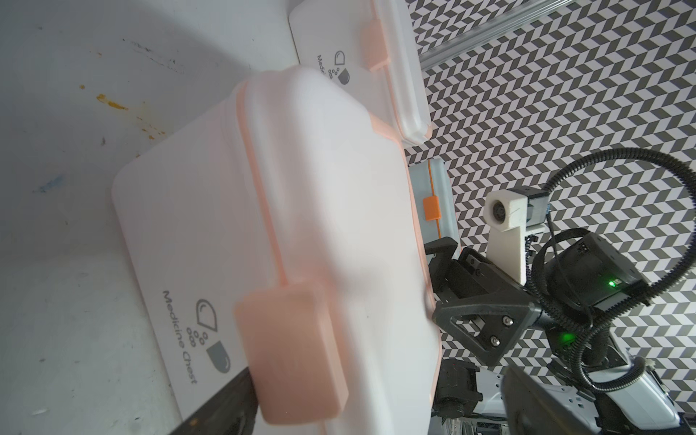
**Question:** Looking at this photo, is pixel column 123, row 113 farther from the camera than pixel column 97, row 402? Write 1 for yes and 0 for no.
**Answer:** 1

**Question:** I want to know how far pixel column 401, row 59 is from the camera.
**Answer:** 31.8 centimetres.

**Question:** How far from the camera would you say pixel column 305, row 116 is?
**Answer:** Somewhere near 9.1 centimetres.

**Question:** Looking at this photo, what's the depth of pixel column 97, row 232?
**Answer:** It's 14.9 centimetres away.

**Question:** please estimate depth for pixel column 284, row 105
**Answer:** The depth is 8.8 centimetres.

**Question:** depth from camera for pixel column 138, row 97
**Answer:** I'd estimate 18.0 centimetres.

